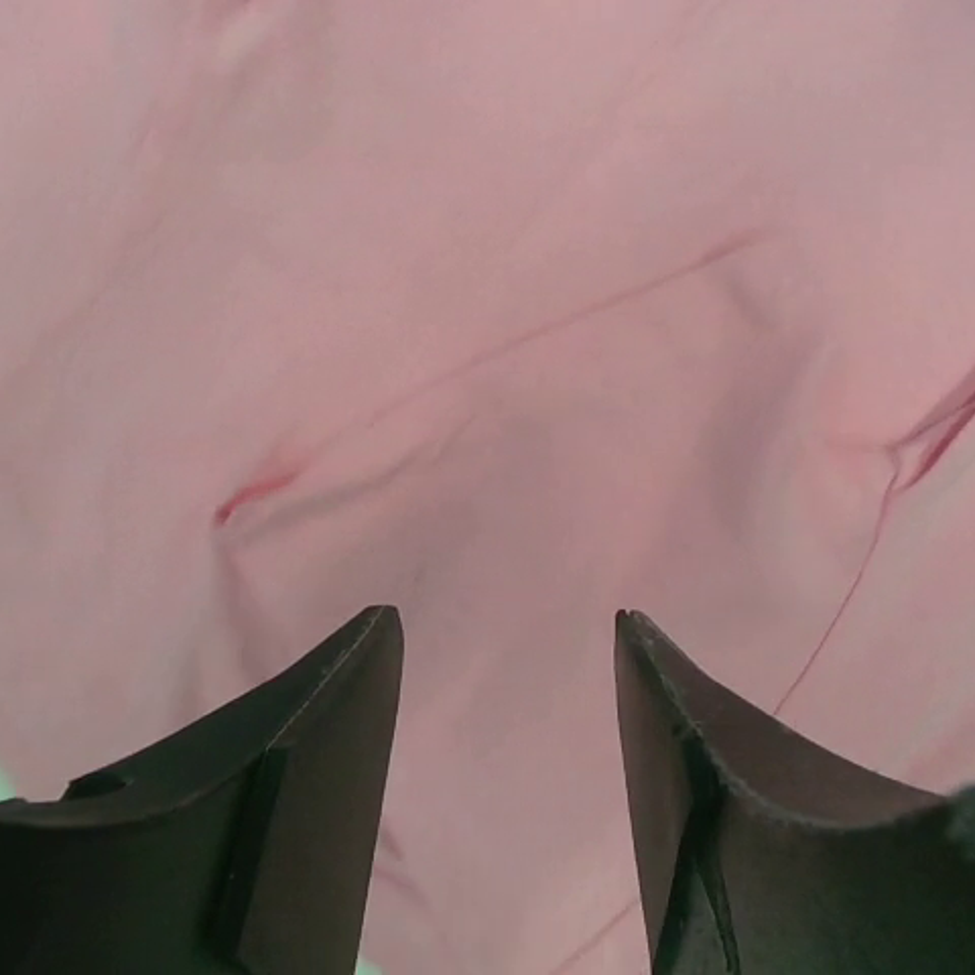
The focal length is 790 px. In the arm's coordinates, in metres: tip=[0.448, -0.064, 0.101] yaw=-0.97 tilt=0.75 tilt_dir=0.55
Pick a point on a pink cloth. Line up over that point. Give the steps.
Pink cloth: at (510, 323)
Spot straight below the gripper: (505, 548)
Offset right in the picture ≈ 0.001 m
Offset up in the picture ≈ 0.066 m
Picture right, in the arm's axes = (cos(yaw), sin(yaw)) = (cos(-0.97), sin(-0.97)) = (0.565, -0.825)
Picture up, in the arm's axes = (-sin(yaw), cos(yaw)) = (0.825, 0.565)
Move = offset right · picture right + offset up · picture up = 0.001 · (0.565, -0.825) + 0.066 · (0.825, 0.565) = (0.055, 0.036) m
New position = tip + move = (0.448, -0.064) + (0.055, 0.036) = (0.503, -0.028) m
Length of the move = √(0.055² + 0.036²) = 0.066 m
Lined up before the move (within 0.02 m)? 0.066 ≥ 0.02, so no
